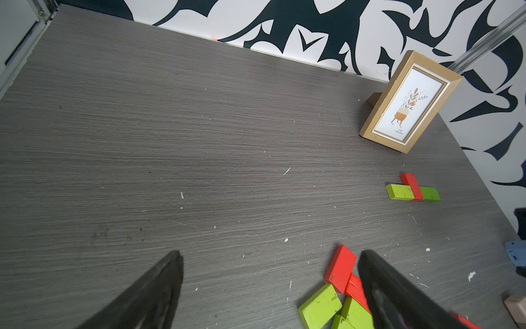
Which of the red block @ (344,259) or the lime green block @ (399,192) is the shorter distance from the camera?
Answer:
The red block
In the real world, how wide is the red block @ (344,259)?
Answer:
3.5 cm
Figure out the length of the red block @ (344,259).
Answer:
5.9 cm
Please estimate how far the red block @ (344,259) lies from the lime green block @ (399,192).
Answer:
21.7 cm
